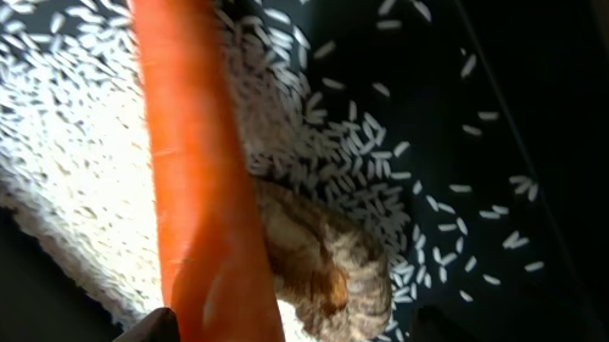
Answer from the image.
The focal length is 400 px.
Between the point at (255, 303) and the point at (462, 336), which is nearer the lens?
=> The point at (462, 336).
Can you tell how far the point at (116, 172) is from the camera?
=> About 0.14 m.
The point at (74, 127): more than 0.06 m from the lens or not? (yes/no)
=> Yes.
Work out how far the point at (403, 166) is from the camera's viewpoint.
=> About 0.13 m.
